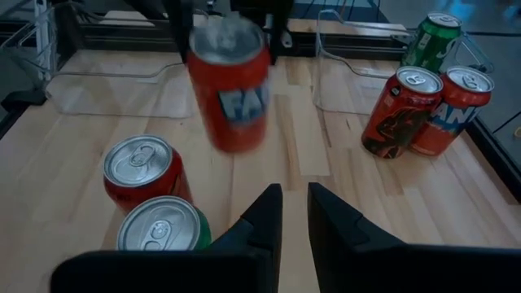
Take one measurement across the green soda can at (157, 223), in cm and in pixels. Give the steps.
Actual size ~ 5.8 cm
Opposite edges: (122, 223), (207, 223)
Size in the image = 207 - 122 = 85 px
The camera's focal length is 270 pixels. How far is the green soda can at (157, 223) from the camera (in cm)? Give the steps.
Distance = focal length * actual size / size in the image = 270 * 5.8 / 85 = 18.4 cm
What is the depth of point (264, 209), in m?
0.08
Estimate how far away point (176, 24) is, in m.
0.20
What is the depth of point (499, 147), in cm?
40.1
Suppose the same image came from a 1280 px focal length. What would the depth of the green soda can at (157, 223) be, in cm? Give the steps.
Distance = focal length * actual size / size in the image = 1280 * 5.8 / 85 = 87.3 cm
